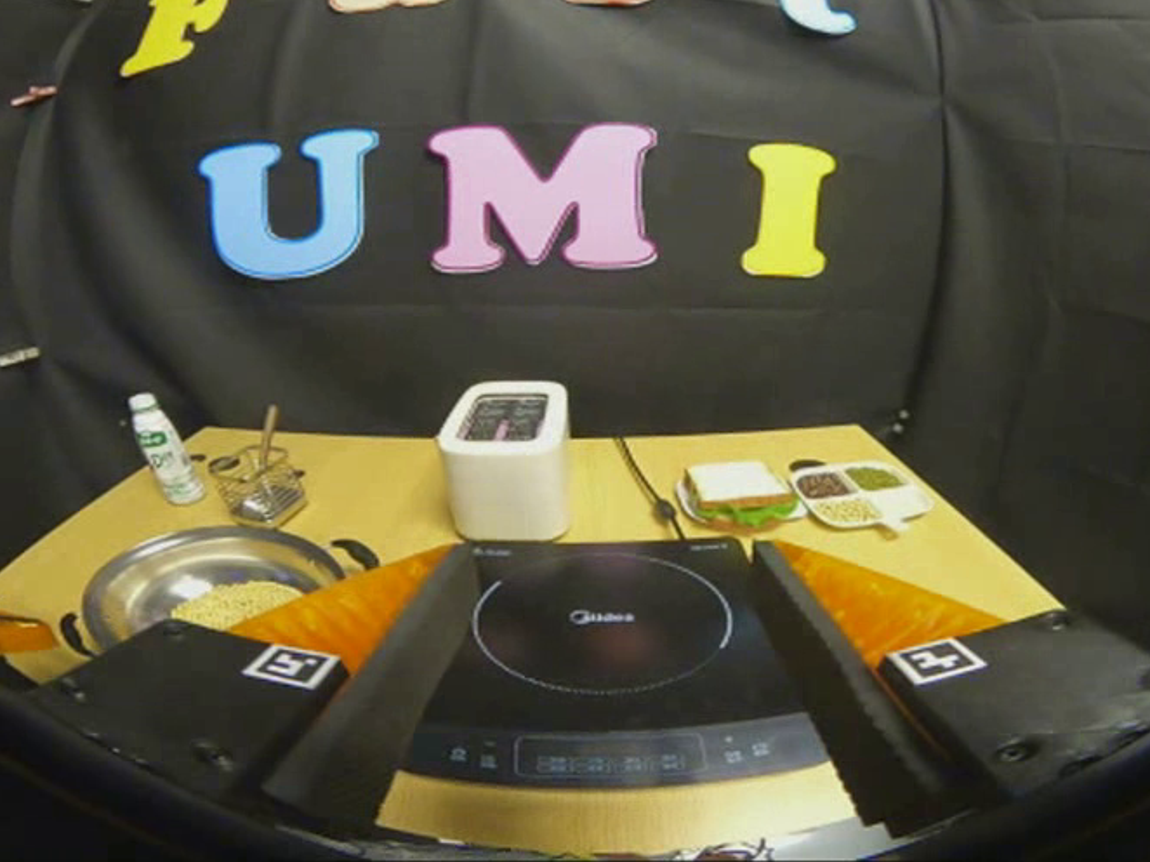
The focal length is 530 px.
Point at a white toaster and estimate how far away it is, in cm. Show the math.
Pixel: (504, 437)
Edge pixels: (443, 461), (568, 461)
Apparent span = 568 - 443 = 125 px
True span ≈ 12.2 cm
Depth = focal length * true span / apparent span = 530 * 12.2 / 125 = 51.7 cm
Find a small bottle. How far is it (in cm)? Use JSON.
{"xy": [179, 484], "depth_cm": 49.3}
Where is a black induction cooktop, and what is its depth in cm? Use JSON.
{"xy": [612, 689], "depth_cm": 28.2}
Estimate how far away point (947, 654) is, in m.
0.063
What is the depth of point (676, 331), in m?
0.850
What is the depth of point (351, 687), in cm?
6.5
